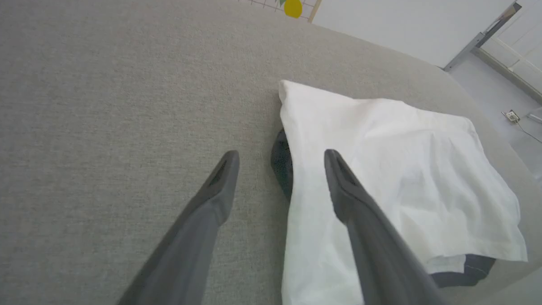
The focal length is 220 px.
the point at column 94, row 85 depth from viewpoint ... 18.8 cm
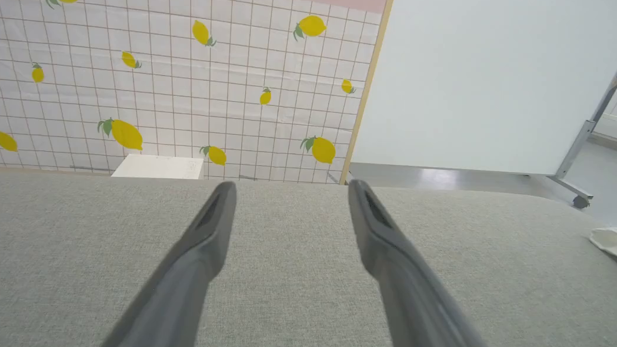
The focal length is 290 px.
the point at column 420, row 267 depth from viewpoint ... 7.7 cm
